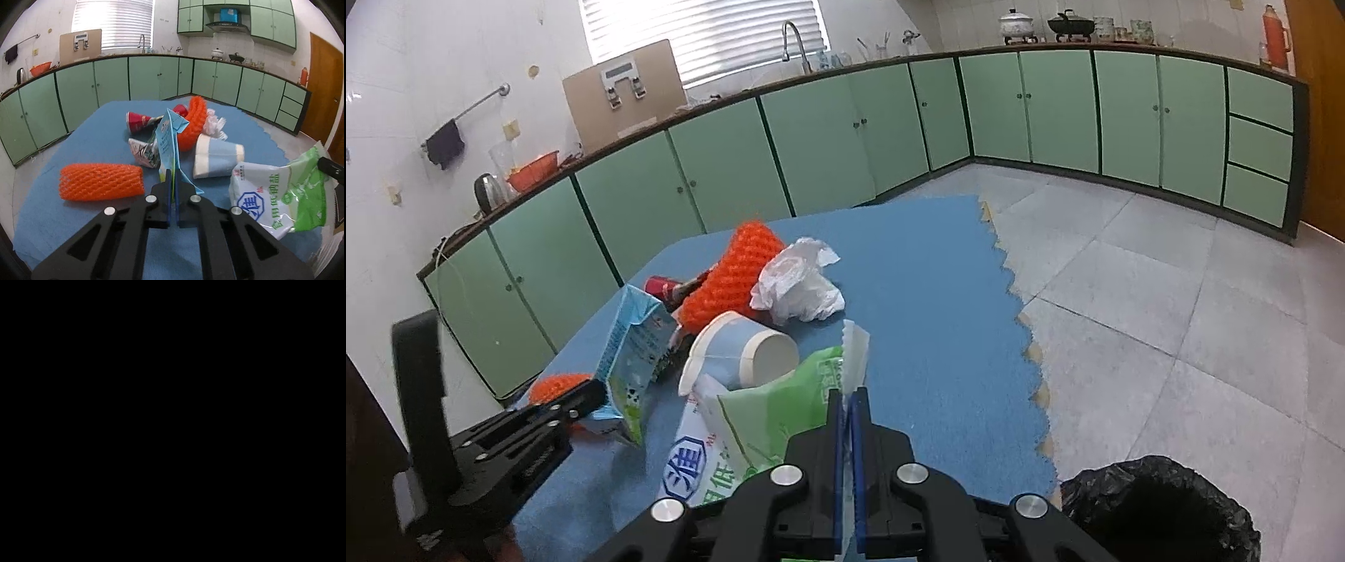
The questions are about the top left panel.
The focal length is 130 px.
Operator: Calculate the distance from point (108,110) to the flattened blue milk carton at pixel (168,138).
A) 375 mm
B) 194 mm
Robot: A
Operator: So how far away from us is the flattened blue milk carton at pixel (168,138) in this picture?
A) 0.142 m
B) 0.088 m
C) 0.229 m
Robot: A
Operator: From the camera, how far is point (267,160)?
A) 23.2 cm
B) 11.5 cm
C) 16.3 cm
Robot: A
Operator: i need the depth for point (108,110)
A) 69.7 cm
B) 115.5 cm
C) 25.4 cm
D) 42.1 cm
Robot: D
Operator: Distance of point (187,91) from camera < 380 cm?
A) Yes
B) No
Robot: A
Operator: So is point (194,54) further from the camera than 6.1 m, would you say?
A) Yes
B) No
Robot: B
